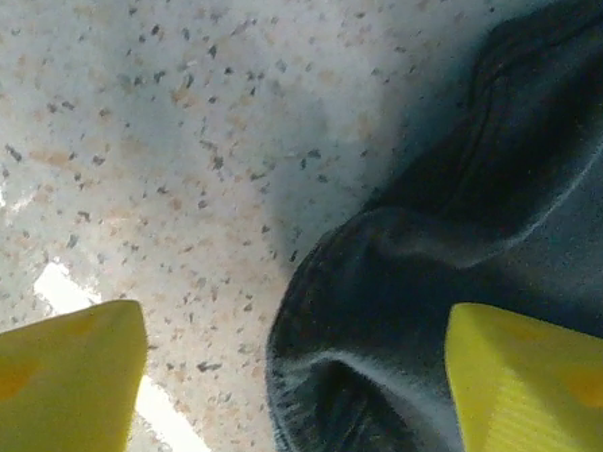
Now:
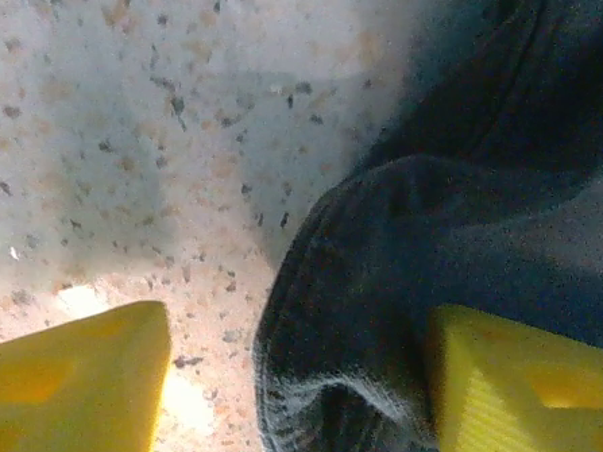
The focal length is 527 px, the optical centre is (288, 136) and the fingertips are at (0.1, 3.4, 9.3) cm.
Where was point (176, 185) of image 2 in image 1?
[211, 223]
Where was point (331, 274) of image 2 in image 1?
[321, 285]
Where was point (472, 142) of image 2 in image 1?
[441, 202]
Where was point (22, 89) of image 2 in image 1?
[107, 145]
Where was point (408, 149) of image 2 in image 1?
[385, 203]
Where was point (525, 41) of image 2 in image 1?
[477, 132]
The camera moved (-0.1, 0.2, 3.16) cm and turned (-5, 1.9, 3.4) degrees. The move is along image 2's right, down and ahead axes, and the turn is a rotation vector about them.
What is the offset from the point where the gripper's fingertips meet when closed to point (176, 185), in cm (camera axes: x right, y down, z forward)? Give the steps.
Same point in image 1: (211, 223)
Lens distortion: small
Without the rotation = (211, 223) rotated by (5, -1.9, -3.4) degrees = (198, 182)
Parallax in x = 198 - 176 = 22 px
Pixels from centre = 198 - 288 = -90 px
Depth = (focal length * move right - pixels from centre * move ahead) / parallax = (527 * (-0.1) - (-90) * 3.16) / 22 = (-52.7 - (-284.4)) / 22 = 231.7 / 22 = 10.5 cm
Right of the camera = (x - centre x) * depth / focal length = (176 - 288) * 10.5 / 527 = -2.2 cm
Down from the camera = (y - centre y) * depth / focal length = (185 - 136) * 10.5 / 527 = 1.0 cm
Offset = (right, down, depth) - fingertips = (-2.2, 1.0, 10.5) - (0.1, 3.4, 9.3) = (-2.3, -2.4, 1.2) cm
Would the fingertips close on that exact spot? no
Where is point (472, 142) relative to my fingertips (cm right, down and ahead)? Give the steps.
Same point in image 1: (441, 202)
Lens distortion: small
Without the rotation = (441, 202) rotated by (5, -1.9, -3.4) degrees = (424, 147)
Parallax in x = 424 - 472 = -48 px
Pixels from centre = 424 - 288 = 136 px
Depth = (focal length * move right - pixels from centre * move ahead) / parallax = (527 * (-0.1) - 136 * 3.16) / (-48) = (-52.7 - 429.76) / (-48) = -482.46 / (-48) = 10.1 cm
Right of the camera = (x - centre x) * depth / focal length = (472 - 288) * 10.1 / 527 = 3.5 cm
Down from the camera = (y - centre y) * depth / focal length = (142 - 136) * 10.1 / 527 = 0.1 cm
Offset = (right, down, depth) - fingertips = (3.5, 0.1, 10.1) - (0.1, 3.4, 9.3) = (3.4, -3.3, 0.8) cm
Would the fingertips close on that exact spot? no
